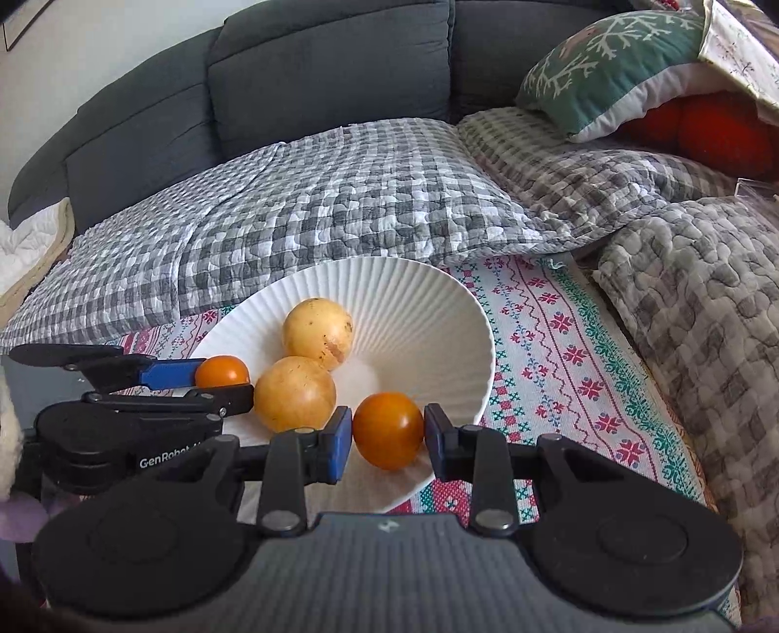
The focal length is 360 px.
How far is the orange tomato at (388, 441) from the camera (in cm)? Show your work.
Actual span: about 3.2 cm
Endpoints: (388, 392), (388, 470)
Span in the image = 470 - 392 = 78 px
Depth = focal length * actual span / span in the image = 360 * 3.2 / 78 = 14.8 cm
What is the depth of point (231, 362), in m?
0.216
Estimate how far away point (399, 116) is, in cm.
65.2
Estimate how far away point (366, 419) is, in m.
0.139
